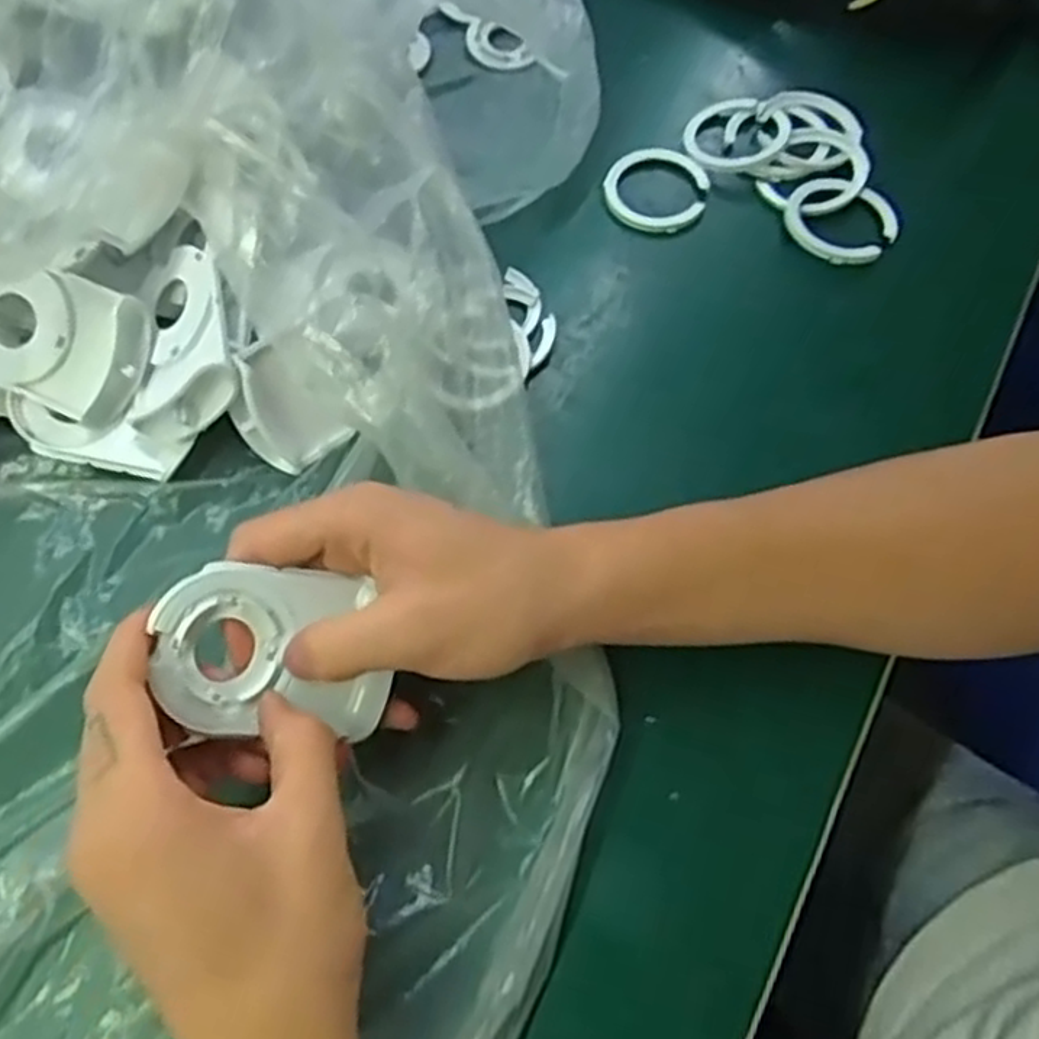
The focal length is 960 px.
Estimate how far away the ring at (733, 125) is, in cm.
48.4
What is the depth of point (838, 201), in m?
0.451
